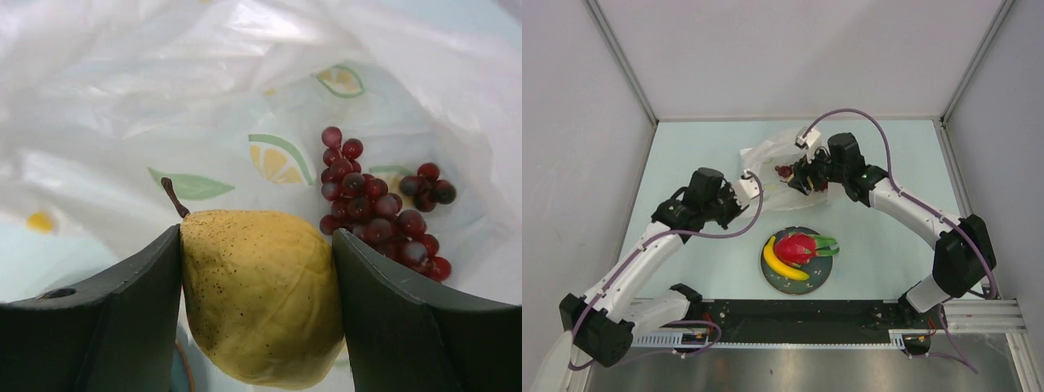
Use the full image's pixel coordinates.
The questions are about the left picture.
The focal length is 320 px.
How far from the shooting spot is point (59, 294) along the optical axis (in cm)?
7.2

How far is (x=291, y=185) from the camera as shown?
1.093ft

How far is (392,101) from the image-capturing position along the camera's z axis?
0.346 m

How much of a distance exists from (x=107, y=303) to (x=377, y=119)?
33.3cm

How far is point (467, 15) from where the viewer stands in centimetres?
36.8

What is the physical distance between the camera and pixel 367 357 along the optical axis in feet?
0.309

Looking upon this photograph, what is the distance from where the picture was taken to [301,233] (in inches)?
5.01

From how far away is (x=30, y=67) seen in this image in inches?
15.27

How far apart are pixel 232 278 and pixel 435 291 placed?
0.210 ft

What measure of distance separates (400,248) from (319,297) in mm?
172

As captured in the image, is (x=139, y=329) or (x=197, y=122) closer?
(x=139, y=329)

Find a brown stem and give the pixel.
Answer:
[171,195]

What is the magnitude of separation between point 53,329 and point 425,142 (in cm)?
35.5

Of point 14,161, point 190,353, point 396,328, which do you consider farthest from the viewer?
point 14,161

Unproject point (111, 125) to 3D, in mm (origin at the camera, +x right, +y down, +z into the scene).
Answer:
(-169, -77, 361)

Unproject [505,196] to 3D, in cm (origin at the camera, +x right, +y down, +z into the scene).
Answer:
(23.8, 0.4, 30.3)

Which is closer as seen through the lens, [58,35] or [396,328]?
[396,328]

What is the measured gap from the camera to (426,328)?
2.45 inches
